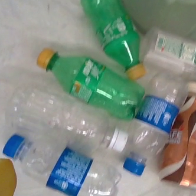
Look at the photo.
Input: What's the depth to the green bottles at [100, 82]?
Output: I'd say 31.7 cm.
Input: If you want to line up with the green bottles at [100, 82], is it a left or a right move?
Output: For the green bottles at [100, 82], it's left.
